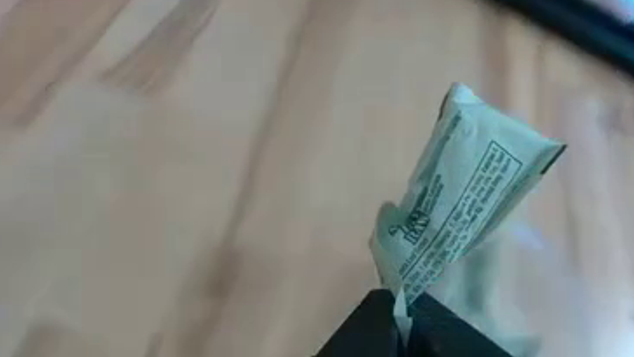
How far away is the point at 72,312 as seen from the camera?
0.222 meters

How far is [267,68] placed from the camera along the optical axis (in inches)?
13.82

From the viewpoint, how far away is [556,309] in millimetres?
317

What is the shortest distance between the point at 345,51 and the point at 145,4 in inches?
5.04

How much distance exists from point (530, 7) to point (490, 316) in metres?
0.335

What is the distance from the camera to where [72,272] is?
0.761 feet

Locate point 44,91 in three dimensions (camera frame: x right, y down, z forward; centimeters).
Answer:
(-12.8, -4.1, 28.2)

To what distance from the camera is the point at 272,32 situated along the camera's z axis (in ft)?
1.226

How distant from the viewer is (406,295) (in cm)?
10.4

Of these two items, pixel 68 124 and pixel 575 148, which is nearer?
pixel 68 124

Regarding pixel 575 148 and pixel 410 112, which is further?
pixel 575 148

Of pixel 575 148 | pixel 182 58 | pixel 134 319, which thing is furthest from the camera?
pixel 575 148

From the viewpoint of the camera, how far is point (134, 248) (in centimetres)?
24.8

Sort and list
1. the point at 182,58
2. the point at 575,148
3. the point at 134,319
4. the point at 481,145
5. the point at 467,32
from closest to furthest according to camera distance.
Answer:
the point at 481,145 < the point at 134,319 < the point at 182,58 < the point at 575,148 < the point at 467,32

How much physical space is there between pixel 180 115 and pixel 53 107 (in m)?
0.059

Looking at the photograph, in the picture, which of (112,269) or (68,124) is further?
(68,124)

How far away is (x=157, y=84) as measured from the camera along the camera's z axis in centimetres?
31.1

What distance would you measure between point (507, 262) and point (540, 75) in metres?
0.216

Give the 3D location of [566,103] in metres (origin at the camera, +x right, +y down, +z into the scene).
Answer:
(0.208, -0.062, 0.464)

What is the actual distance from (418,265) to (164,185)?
188mm

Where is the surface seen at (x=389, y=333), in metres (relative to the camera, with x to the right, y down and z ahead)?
(0.011, 0.023, 0.084)

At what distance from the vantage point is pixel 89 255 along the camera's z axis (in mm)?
239

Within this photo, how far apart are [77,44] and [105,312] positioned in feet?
0.496
